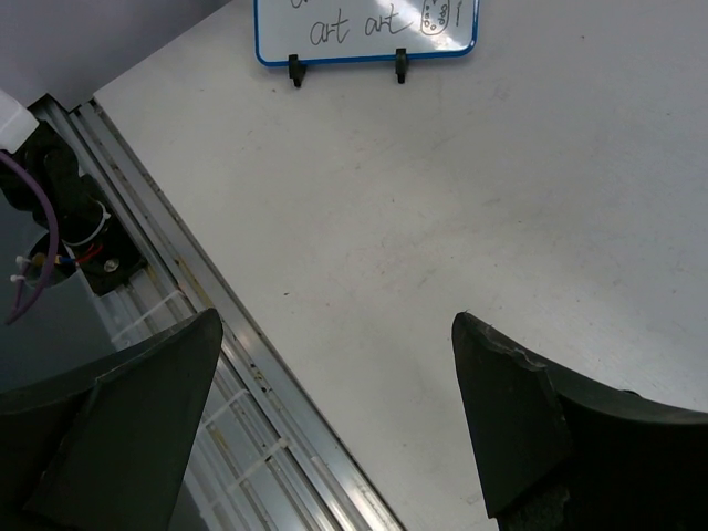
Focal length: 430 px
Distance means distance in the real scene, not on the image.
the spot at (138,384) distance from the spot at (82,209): 20 inches
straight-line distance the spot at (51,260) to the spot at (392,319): 15 inches
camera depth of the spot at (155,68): 27 inches
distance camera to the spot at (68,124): 27 inches
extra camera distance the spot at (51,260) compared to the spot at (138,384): 15 inches
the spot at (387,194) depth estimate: 19 inches
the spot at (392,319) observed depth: 17 inches
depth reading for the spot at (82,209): 20 inches
